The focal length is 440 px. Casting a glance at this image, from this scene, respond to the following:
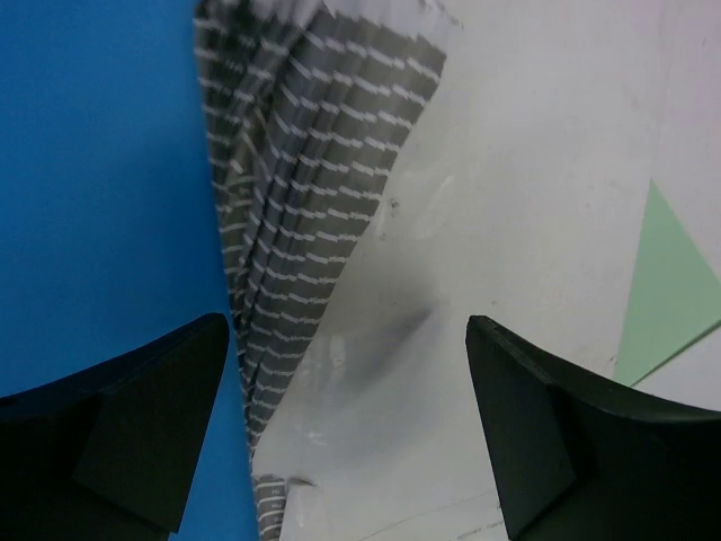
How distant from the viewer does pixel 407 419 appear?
0.643ft

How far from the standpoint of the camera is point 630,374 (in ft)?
0.772

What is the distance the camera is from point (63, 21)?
0.129m

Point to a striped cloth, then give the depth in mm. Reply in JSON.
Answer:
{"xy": [303, 192], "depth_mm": 125}

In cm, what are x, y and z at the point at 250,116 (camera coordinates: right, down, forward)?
(-3.1, -4.4, 12.1)

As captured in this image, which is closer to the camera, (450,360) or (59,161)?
(59,161)

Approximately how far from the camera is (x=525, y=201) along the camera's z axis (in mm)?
179

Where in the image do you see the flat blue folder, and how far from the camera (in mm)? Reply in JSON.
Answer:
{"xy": [101, 169], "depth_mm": 144}

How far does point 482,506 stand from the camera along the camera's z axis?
0.756 ft

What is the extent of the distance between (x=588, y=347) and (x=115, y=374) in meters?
0.209

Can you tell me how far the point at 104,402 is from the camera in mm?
80

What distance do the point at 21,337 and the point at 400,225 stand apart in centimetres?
14.2

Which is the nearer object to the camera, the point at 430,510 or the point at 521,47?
the point at 521,47

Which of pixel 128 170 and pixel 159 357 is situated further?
pixel 128 170

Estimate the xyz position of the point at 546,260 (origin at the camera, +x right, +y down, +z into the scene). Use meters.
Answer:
(0.082, -0.007, 0.198)

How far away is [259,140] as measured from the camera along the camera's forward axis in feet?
0.405

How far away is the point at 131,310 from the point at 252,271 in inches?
2.18

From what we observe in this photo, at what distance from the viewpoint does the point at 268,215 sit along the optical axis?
0.132 m

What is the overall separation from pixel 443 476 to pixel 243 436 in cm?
9.9
